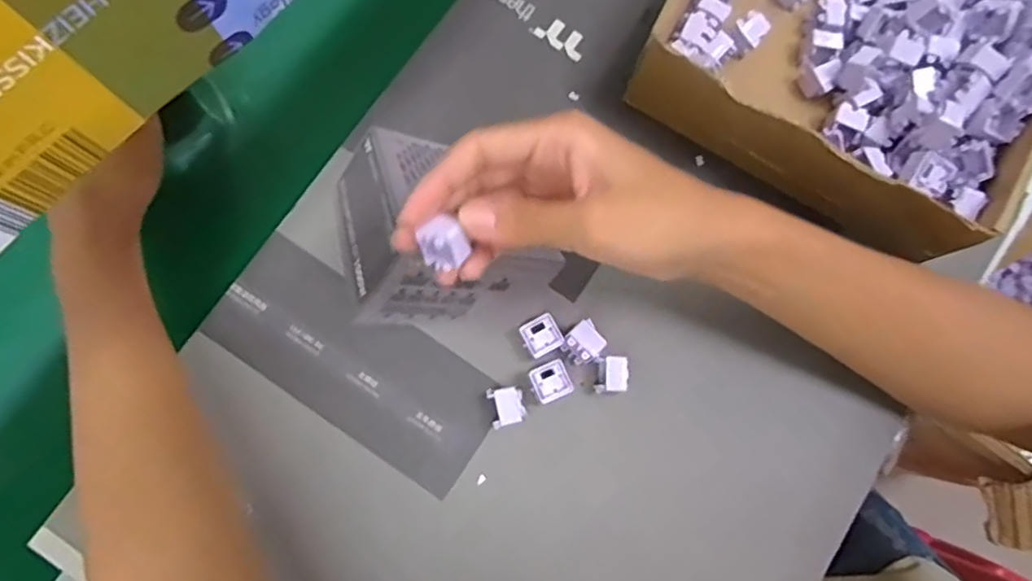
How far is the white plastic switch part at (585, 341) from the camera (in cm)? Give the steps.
Opposite edges: (575, 325), (598, 359)
Actual size ~ 2.3 cm
Size in pixels = sqrt((598 - 575)**2 + (359 - 325)**2) = 41 px
Focal length ~ 630 px
Distance from the camera = focal length * actual size / size in pixels = 630 * 2.3 / 41 = 35.3 cm
